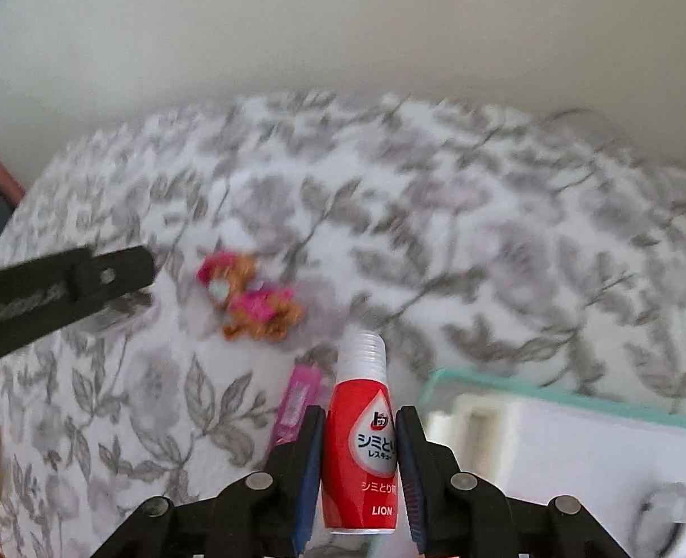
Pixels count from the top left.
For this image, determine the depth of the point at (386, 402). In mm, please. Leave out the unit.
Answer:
110
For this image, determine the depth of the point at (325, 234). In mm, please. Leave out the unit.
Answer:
273
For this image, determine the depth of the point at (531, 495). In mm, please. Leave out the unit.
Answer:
150
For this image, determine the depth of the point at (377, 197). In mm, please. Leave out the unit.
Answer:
283
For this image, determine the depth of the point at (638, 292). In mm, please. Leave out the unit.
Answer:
199
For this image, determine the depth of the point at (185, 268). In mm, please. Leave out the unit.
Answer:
282
